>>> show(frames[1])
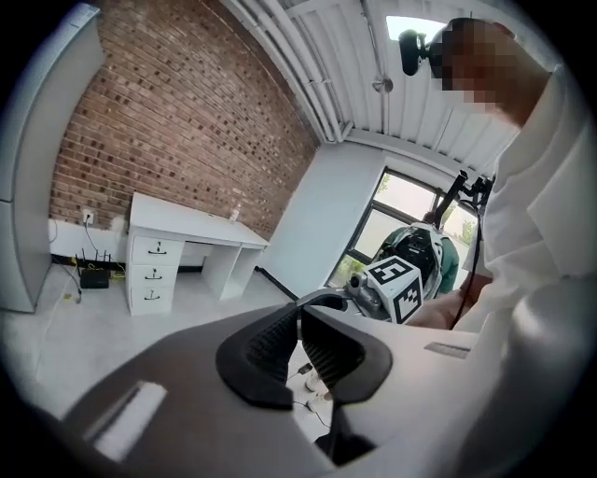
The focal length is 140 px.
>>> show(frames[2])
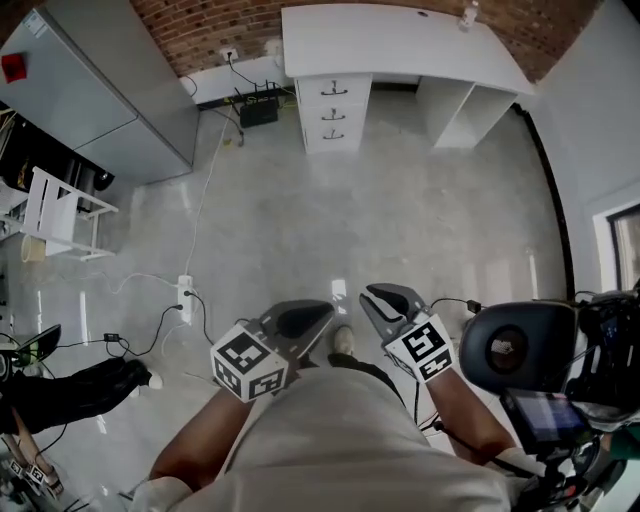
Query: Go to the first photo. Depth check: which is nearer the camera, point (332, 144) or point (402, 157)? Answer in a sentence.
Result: Out of point (332, 144) and point (402, 157), closest to the camera is point (402, 157).
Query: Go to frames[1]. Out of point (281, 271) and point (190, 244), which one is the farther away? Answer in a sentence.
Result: Given point (281, 271) and point (190, 244), the farther one from the lens is point (281, 271).
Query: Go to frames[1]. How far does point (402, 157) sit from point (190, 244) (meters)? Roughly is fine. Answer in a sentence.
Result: The vector from point (190, 244) to point (402, 157) has a length of 2.9 m.
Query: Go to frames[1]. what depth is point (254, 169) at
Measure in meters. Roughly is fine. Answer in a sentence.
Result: The range from the camera to point (254, 169) is 1.6 m.
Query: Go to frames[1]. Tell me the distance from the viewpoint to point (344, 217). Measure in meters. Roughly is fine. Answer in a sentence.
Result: The camera sees point (344, 217) at a depth of 2.0 m.
